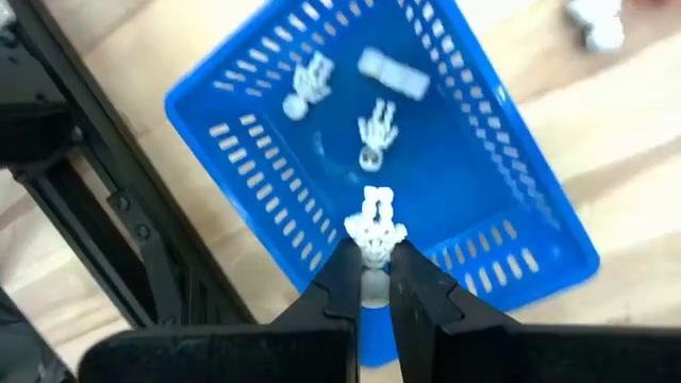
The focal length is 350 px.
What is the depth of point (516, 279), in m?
0.147
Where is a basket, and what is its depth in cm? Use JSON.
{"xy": [485, 213], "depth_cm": 18.4}
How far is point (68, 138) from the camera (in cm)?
19.1
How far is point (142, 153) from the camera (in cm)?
21.1
